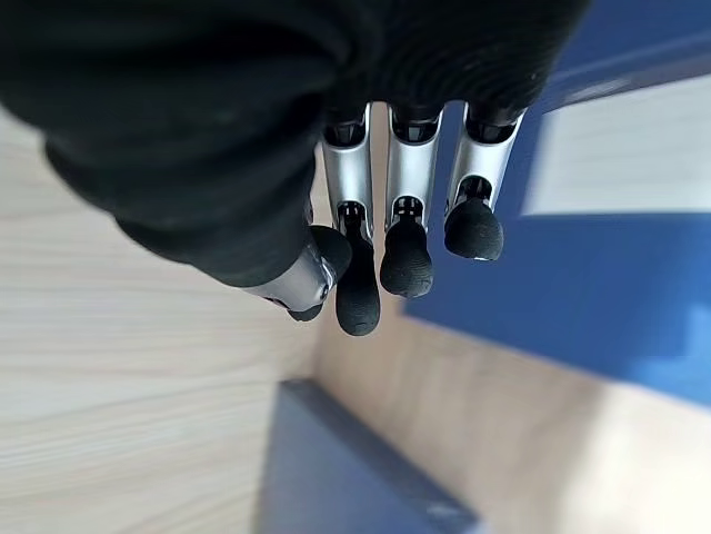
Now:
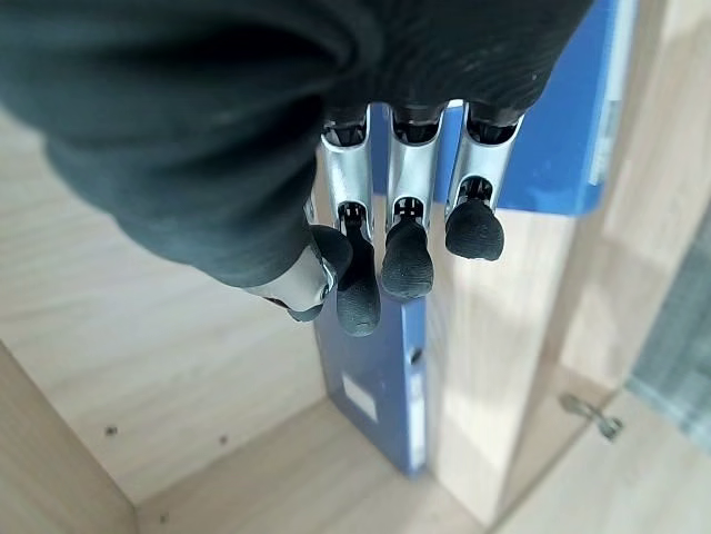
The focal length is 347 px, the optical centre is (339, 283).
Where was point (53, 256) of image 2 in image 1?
out of view
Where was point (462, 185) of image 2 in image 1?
on the gripper
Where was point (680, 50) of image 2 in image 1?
out of view
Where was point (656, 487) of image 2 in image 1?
out of view
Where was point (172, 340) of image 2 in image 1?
[30, 495]
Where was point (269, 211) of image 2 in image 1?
on the gripper
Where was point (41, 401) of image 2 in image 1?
out of view
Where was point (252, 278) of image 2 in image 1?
on the gripper
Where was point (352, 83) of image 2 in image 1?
on the gripper
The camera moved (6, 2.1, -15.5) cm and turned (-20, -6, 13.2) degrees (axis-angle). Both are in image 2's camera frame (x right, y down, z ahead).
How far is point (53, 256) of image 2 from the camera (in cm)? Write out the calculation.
In image 1: out of view, so can't triangulate
Depth ≈ 35.7 cm
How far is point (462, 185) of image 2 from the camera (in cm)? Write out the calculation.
In image 1: it moves with the camera, so can't triangulate
Depth ≈ 12.8 cm
